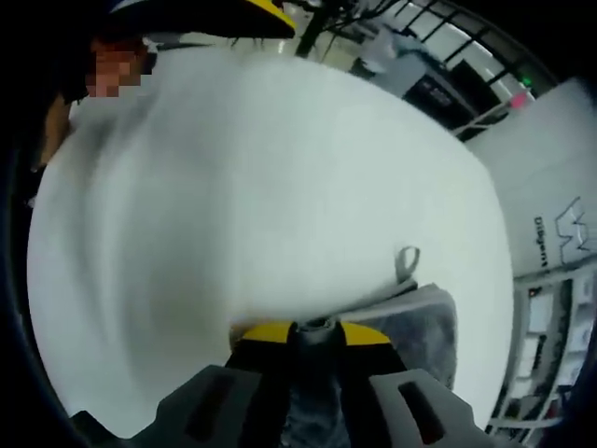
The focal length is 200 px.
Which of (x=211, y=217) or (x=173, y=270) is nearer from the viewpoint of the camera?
(x=173, y=270)

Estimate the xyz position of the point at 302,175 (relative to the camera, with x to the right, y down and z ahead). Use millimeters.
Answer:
(-8, -56, 185)

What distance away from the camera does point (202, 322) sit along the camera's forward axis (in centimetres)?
12.1

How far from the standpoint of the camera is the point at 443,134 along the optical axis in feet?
1.265

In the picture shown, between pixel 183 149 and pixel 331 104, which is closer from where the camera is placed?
pixel 183 149

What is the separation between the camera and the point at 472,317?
0.253 m

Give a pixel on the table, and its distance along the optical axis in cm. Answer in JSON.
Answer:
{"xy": [233, 169], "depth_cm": 16.0}

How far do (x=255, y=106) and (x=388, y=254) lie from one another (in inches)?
8.74

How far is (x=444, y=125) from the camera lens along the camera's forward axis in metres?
1.636

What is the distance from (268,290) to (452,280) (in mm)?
270

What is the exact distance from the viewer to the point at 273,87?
204 millimetres

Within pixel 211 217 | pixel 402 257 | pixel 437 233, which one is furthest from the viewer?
pixel 437 233

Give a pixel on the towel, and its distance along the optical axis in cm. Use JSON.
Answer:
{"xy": [421, 322], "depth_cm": 13.6}

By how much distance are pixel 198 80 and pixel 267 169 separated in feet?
0.571

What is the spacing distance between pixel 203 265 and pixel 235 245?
3.0 cm

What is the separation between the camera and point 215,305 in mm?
129

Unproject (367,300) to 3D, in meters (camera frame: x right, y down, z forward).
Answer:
(0.053, 0.064, 0.177)

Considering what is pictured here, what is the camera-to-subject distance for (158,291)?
4.43 inches

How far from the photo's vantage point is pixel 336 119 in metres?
0.226
